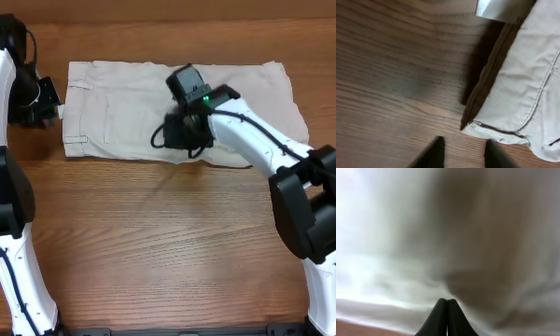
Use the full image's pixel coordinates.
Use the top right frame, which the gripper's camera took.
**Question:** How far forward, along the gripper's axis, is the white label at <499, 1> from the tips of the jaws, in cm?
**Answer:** 8.9 cm.

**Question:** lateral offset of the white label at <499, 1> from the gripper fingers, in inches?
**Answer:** 1.1 in to the right.

